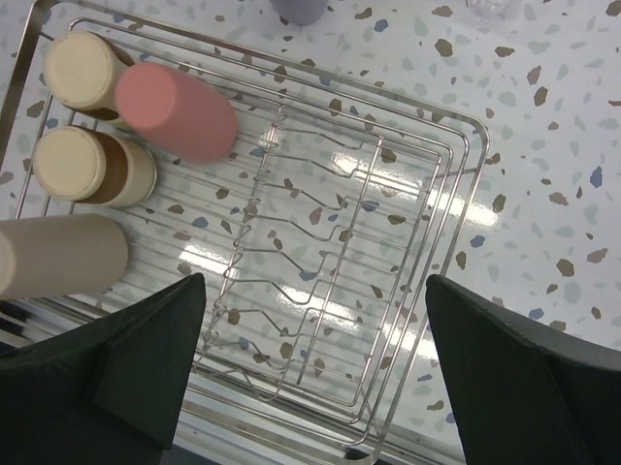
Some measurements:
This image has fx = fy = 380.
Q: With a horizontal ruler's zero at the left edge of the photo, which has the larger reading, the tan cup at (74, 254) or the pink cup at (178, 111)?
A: the pink cup
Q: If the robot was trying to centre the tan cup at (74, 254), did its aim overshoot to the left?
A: no
